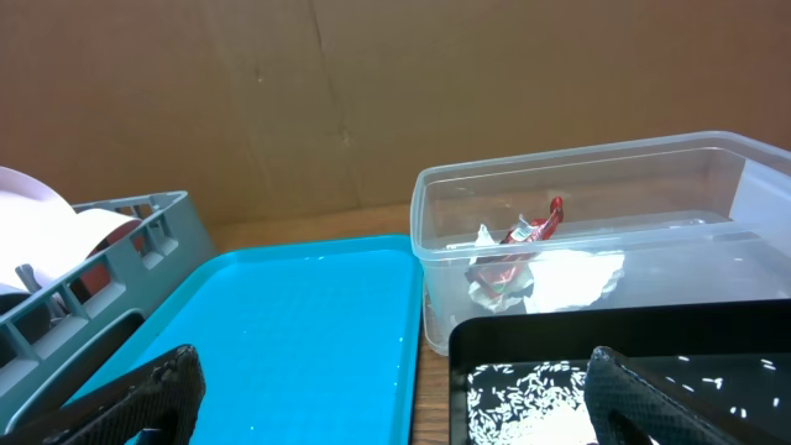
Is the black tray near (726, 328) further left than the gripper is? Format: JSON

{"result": false}

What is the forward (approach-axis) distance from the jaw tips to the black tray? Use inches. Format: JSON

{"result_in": 5.9}

